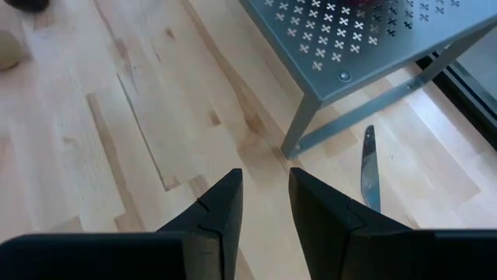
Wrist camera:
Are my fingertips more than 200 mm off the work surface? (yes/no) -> No
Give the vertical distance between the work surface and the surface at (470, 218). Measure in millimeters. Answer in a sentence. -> It's 0 mm up.
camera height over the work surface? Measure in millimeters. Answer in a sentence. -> It's 272 mm up.
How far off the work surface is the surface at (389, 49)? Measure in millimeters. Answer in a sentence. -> Its height is 135 mm.
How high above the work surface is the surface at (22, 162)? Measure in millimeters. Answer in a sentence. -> It's 0 mm up.
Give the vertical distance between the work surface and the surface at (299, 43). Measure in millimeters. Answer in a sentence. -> It's 135 mm up.
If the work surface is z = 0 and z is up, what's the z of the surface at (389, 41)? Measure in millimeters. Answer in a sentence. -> Its height is 135 mm.
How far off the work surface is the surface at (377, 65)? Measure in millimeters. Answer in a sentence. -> It's 135 mm up.
